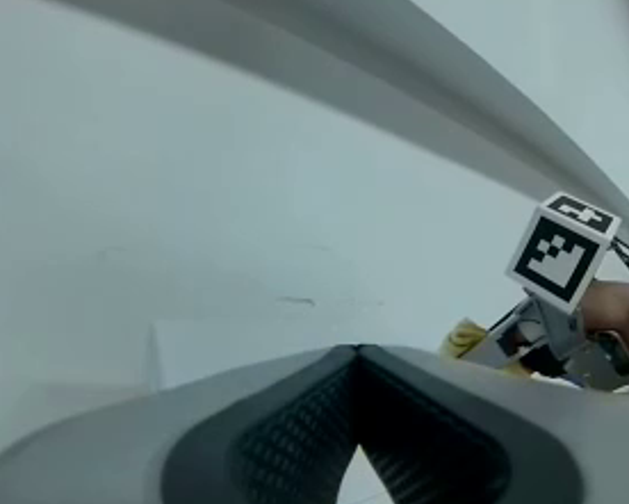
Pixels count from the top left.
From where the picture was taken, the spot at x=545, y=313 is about 24.9 centimetres away.
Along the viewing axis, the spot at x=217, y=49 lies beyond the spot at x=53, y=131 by 7.5 centimetres.
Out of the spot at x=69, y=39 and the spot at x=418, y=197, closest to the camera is the spot at x=69, y=39.
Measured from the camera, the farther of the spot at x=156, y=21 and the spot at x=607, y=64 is the spot at x=607, y=64.
